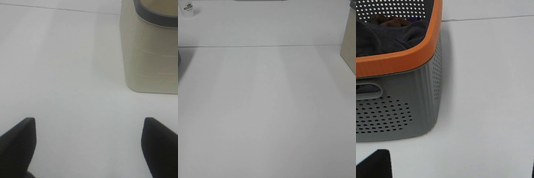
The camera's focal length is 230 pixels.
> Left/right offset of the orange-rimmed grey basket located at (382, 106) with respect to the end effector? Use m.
left by 0.113 meters
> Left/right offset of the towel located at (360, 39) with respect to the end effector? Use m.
left by 0.182 meters
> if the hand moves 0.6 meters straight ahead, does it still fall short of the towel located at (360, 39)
no
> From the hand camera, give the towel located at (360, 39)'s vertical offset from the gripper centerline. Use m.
up by 0.027 meters
